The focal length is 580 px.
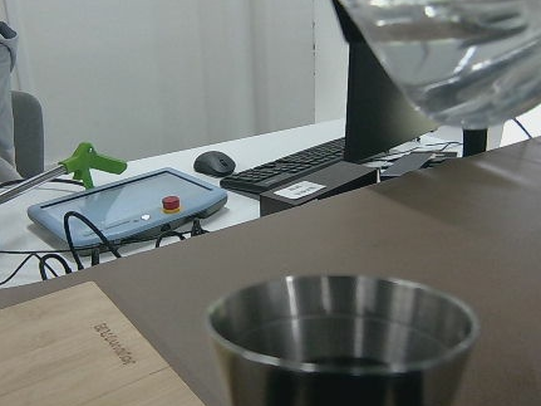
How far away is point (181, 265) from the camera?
0.650 meters

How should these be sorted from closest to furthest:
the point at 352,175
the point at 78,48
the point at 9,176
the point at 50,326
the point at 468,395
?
the point at 468,395 → the point at 50,326 → the point at 352,175 → the point at 9,176 → the point at 78,48

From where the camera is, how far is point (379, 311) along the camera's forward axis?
0.121 meters

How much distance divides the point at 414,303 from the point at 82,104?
103.60 inches

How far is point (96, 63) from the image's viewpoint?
2547mm

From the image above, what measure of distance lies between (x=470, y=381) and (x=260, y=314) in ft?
1.257

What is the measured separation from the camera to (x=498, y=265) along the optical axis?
62.2cm

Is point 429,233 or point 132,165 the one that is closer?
point 429,233

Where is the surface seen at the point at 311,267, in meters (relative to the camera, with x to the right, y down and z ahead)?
(0.045, 0.070, 0.636)

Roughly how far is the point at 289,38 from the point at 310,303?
2388 millimetres

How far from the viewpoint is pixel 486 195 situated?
2.693ft

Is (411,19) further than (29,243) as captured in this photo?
No

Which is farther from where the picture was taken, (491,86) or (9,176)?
(9,176)

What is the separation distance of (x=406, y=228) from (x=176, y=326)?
326 mm

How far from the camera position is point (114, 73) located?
2608mm

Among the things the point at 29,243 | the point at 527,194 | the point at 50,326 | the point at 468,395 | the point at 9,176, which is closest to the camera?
the point at 468,395

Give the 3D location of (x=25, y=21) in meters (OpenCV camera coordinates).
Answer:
(-0.978, -0.723, 2.336)

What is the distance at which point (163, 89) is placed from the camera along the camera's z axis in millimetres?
2767

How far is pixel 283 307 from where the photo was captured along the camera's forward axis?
12.2 centimetres

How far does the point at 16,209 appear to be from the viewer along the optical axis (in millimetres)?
1098

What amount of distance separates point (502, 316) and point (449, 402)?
48.0cm

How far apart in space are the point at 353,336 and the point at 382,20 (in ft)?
0.243

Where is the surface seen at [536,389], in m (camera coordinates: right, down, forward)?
(0.201, 0.140, 0.439)
